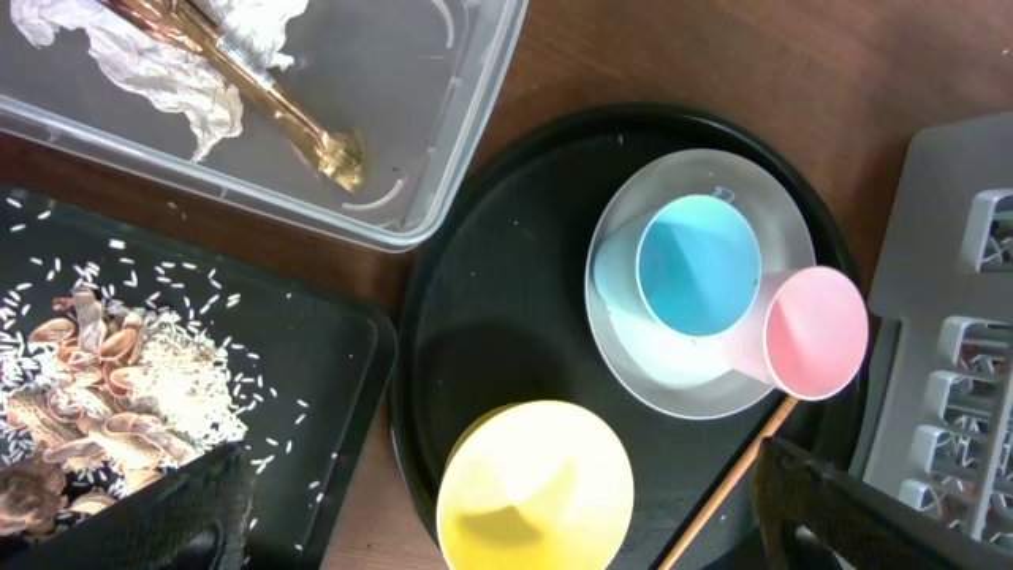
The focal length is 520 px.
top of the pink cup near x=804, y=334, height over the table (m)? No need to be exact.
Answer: It reaches 0.09 m.
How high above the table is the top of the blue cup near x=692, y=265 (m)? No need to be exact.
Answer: It reaches 0.09 m.
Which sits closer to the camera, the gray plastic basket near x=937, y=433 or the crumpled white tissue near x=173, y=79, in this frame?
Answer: The crumpled white tissue is the nearer one.
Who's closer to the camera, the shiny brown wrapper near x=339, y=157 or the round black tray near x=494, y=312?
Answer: The shiny brown wrapper is nearer.
